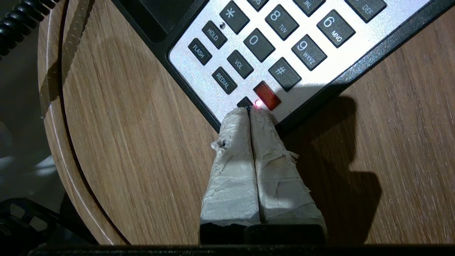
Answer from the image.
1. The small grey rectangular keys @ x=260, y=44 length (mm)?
Looks like 15 millimeters.
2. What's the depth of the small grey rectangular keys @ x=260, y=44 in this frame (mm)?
Around 117 millimeters.
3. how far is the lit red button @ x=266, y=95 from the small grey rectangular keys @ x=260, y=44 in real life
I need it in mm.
Best guess: 26 millimeters.
